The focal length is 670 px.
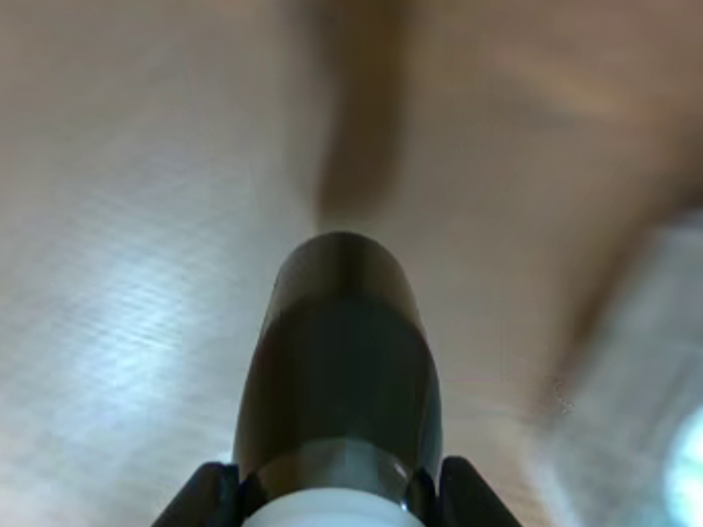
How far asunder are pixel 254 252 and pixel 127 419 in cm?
7.6

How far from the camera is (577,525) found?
260 millimetres

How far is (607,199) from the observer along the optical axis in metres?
0.232

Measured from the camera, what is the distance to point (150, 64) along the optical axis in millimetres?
201

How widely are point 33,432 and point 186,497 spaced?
6.98 inches

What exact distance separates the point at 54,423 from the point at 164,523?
17.9 cm

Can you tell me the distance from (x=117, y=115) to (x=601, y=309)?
0.586 feet

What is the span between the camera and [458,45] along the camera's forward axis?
0.212 m

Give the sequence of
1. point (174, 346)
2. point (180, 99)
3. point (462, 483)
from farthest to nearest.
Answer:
point (174, 346) > point (180, 99) > point (462, 483)

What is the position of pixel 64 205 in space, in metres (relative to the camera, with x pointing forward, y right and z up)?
(0.209, -0.093, 0.019)

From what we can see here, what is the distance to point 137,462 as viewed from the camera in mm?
236

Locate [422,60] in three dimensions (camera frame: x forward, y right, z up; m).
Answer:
(0.211, 0.022, 0.064)

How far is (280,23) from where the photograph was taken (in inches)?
8.00

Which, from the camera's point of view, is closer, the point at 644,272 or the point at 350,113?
the point at 350,113

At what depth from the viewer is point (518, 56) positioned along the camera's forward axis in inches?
8.45

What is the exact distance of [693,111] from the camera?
22.7cm

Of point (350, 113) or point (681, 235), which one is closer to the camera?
point (350, 113)
